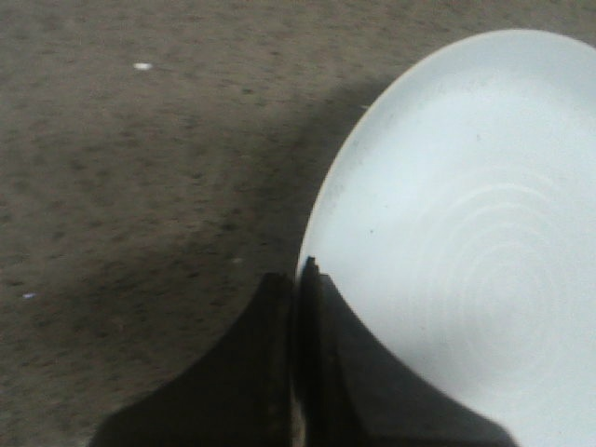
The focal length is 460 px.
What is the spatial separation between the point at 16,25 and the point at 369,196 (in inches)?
6.68

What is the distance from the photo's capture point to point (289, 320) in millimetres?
100

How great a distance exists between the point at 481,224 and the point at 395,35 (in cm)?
12.3

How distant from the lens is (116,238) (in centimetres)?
18.9

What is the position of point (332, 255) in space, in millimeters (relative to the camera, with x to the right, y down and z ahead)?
(11, 18, 152)

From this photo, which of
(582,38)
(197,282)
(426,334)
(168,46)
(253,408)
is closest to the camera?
(253,408)

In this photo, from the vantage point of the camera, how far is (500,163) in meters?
0.180

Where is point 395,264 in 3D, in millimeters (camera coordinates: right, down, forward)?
(34, 22, 162)

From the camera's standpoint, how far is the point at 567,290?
188 mm

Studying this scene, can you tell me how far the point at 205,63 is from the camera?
0.216 meters

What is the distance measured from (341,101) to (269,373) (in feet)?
0.580

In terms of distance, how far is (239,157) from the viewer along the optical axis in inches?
8.26

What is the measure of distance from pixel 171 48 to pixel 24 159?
80mm

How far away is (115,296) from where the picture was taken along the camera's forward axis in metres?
0.183

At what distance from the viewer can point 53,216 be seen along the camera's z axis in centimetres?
18.5

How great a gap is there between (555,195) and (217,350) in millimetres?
163

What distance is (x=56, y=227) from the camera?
18.4 centimetres

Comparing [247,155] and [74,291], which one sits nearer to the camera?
[74,291]

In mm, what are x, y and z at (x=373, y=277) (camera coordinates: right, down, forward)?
(26, 26, 158)

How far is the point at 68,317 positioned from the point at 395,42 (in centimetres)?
20.4

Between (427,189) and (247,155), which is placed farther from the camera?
(247,155)

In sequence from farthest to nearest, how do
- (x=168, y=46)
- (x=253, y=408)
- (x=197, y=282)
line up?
(x=168, y=46)
(x=197, y=282)
(x=253, y=408)
